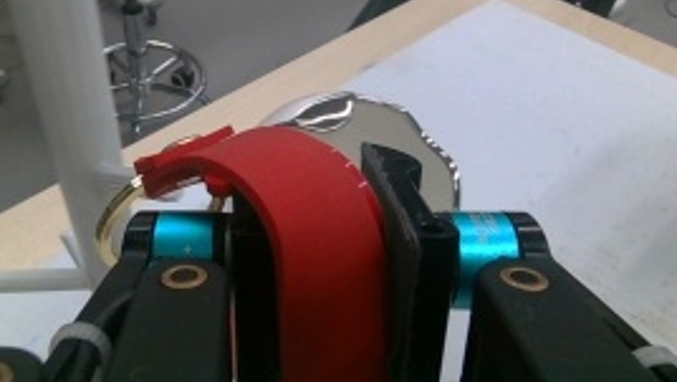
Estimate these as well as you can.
How far does the red curved strap at pixel [311, 261] lie from the point of view of this shot in mm? A rough figure will do. 82 millimetres
How far does the spot at [332, 317] lie from the point of view of this shot in mm? A rough figure will do. 85 millimetres
How far does the spot at [584, 203] lie from the point of view of this shot in mm? A rough figure will do. 472 millimetres
How far does the spot at [562, 208] lie from the point of view of this shot in mm? A rough figure will do. 463 millimetres
How far does the spot at [289, 26] lie from the point of view of this shot in mm? A rough figure will do. 1876 millimetres
How far does the spot at [587, 74] lie from the point of view of this shot in mm? A rough figure will do. 615 millimetres
